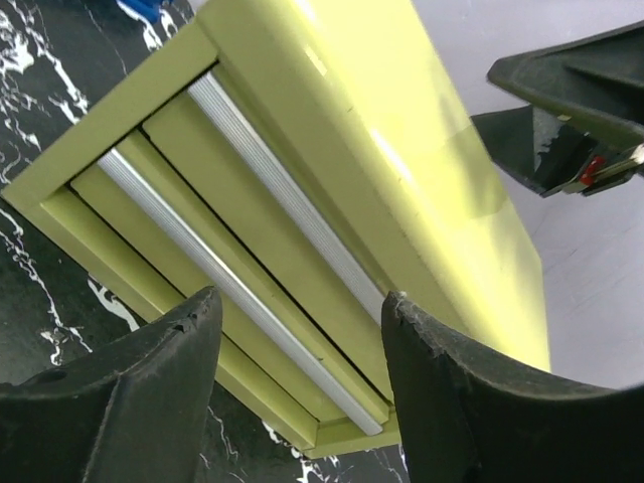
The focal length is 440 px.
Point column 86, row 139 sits 19 centimeters from the camera.
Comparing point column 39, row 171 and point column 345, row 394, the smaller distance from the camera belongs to point column 39, row 171.
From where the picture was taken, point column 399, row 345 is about 12 centimeters away.
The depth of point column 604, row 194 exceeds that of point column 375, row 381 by 20 centimeters.
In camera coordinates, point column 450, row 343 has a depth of 10 centimeters.
